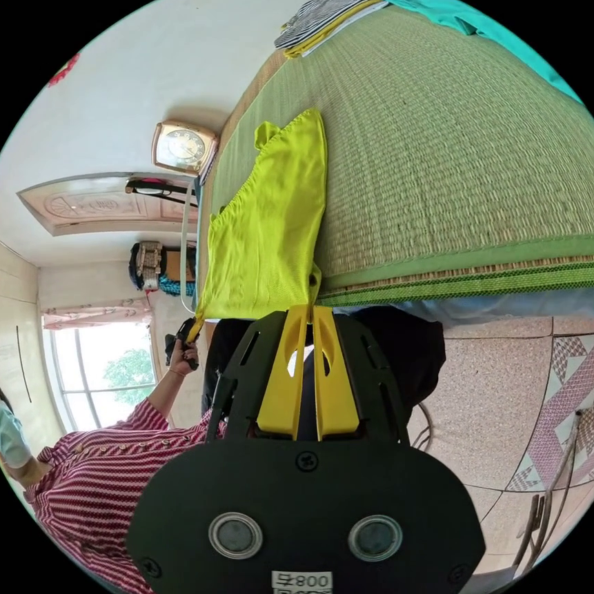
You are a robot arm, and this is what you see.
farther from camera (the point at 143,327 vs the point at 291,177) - The point at 143,327.
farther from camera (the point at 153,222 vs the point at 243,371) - The point at 153,222.
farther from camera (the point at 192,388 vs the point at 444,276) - The point at 192,388.
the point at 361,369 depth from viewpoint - 0.08 m.
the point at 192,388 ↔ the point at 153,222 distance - 2.31 m.
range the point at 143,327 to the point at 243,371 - 3.16 m.
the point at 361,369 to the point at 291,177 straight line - 0.26 m.
